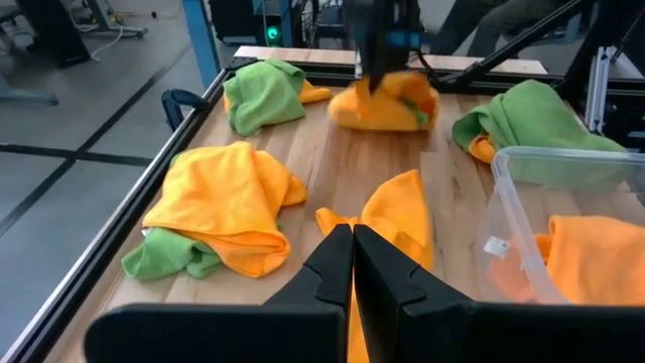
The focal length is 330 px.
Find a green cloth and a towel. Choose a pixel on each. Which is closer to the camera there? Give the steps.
Green cloth: pixel (265, 85), depth ≈ 61.9 cm
Towel: pixel (399, 109), depth ≈ 56.1 cm
Comparison: 56.1 < 61.9
Answer: towel
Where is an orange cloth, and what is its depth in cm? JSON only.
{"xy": [229, 186], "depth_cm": 45.0}
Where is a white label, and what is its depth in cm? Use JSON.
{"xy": [496, 246], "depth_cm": 38.5}
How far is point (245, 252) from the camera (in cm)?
39.9
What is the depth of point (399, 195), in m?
0.459
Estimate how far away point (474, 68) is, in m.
0.666
